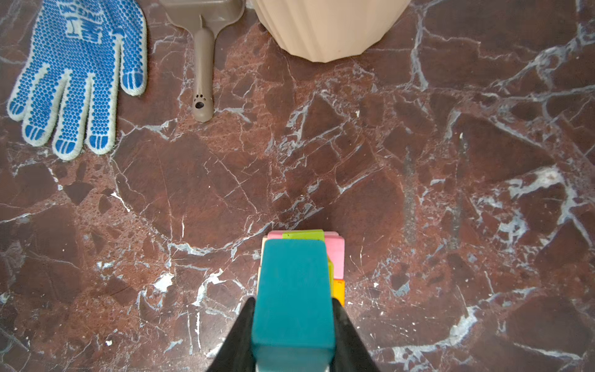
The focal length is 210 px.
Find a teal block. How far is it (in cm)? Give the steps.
Pixel: (292, 326)
Edge pixels: (255, 305), (332, 305)
Span in the image = 332 − 255 = 77 px
Physical span ≈ 2.9 cm
Distance = focal length × physical span / span in the image = 210 × 2.9 / 77 = 7.9 cm
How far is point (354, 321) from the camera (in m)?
0.20
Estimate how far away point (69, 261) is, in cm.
21.8
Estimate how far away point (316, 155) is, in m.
0.21
